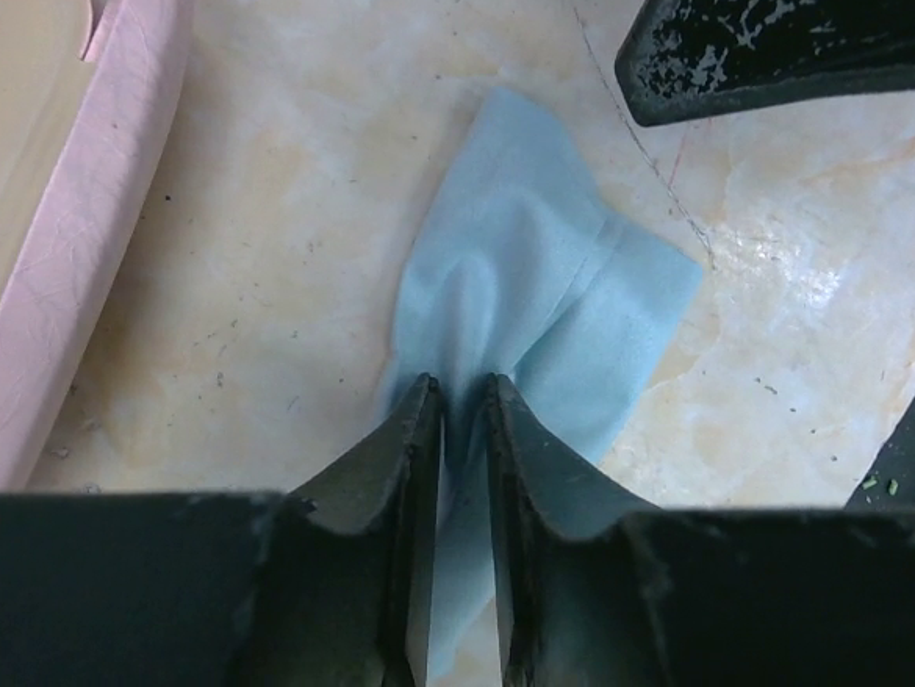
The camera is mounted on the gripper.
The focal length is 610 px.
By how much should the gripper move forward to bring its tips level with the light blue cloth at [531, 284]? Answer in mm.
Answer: 18 millimetres
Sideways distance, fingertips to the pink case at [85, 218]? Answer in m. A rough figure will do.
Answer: left 0.07 metres
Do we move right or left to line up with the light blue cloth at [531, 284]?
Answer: right
